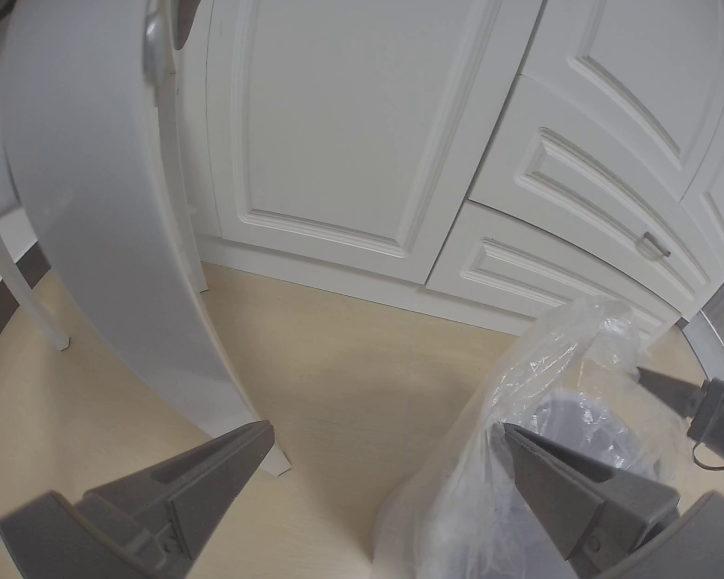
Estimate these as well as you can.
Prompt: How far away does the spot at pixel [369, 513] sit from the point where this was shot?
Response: Roughly 23.0 cm

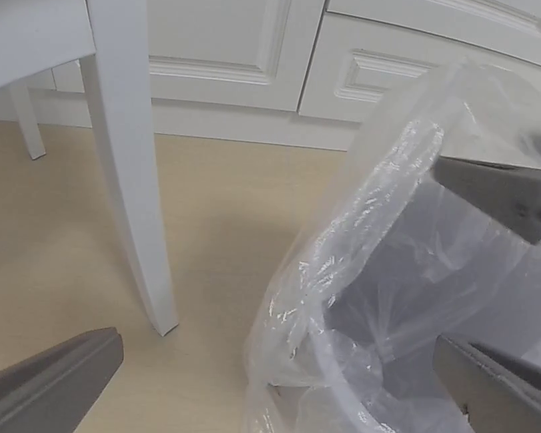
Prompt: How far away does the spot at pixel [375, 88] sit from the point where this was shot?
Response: Roughly 51.2 cm

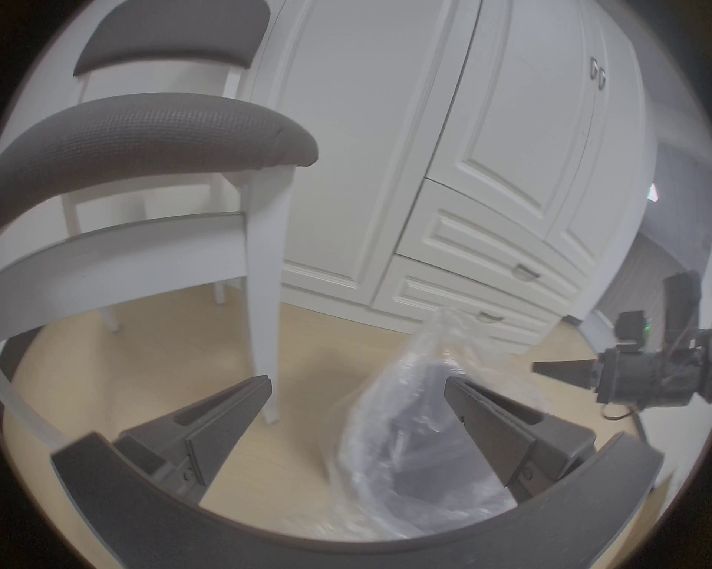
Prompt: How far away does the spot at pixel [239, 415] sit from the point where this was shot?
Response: Roughly 6.3 cm

